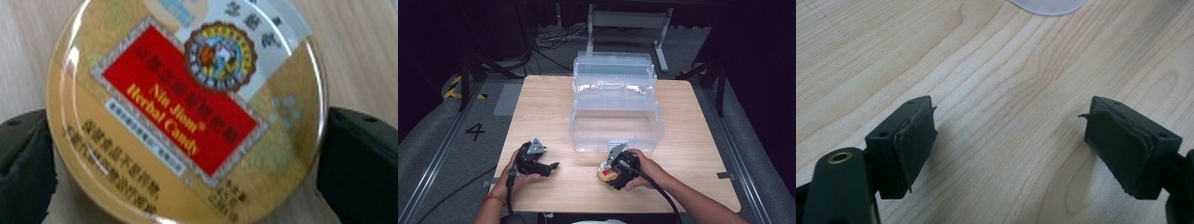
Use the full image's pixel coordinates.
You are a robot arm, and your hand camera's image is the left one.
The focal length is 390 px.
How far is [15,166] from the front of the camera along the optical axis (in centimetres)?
6.8

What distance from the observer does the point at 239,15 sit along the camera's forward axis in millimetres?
100

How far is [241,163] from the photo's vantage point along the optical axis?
9.5cm

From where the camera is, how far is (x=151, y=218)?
90 millimetres

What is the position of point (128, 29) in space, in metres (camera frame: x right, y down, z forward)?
(-0.018, -0.020, 0.095)

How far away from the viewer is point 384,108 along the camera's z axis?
0.422ft

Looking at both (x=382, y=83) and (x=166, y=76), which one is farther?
(x=382, y=83)

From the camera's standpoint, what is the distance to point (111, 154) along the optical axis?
9.0 cm

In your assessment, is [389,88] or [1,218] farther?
[389,88]

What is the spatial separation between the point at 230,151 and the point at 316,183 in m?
0.039

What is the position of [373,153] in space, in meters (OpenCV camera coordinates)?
(0.033, 0.008, 0.079)

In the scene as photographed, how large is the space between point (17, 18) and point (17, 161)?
0.208 feet

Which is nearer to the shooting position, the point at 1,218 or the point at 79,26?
the point at 1,218

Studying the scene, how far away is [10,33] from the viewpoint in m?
0.114

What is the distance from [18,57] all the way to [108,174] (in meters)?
0.051

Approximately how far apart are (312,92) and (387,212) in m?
0.034

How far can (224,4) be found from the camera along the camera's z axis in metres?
0.099

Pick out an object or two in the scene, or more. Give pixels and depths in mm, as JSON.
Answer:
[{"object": "tin", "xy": [187, 95], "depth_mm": 95}]
